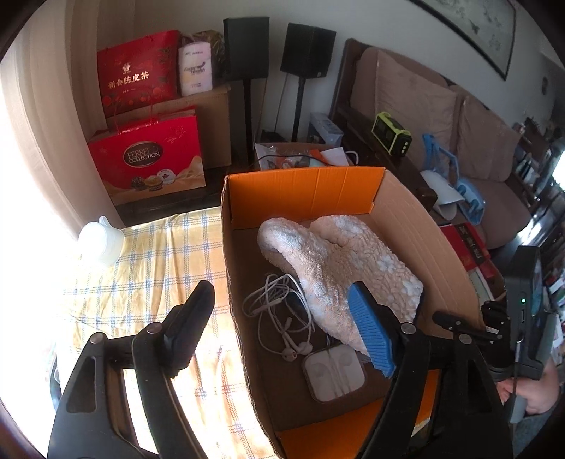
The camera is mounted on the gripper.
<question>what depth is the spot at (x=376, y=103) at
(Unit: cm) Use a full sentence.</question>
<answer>From the lens, the spot at (x=376, y=103) is about 73.7 centimeters away.</answer>
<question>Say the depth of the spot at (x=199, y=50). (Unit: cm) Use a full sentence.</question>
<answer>Along the camera's viewing axis, the spot at (x=199, y=50) is 42.7 centimeters out.</answer>
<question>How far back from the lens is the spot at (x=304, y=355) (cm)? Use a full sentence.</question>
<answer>From the viewpoint of this photo, the spot at (x=304, y=355) is 20.9 centimeters away.</answer>
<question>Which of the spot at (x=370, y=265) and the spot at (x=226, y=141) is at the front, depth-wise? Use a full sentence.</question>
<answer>From the camera's viewpoint, the closer of the spot at (x=370, y=265) and the spot at (x=226, y=141) is the spot at (x=370, y=265).</answer>
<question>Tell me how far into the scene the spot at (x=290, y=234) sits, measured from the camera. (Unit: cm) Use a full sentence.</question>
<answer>From the viewpoint of this photo, the spot at (x=290, y=234) is 21.2 centimeters away.</answer>
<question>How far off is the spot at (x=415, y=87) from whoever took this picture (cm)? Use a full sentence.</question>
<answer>The spot at (x=415, y=87) has a depth from the camera of 68.1 centimeters.</answer>
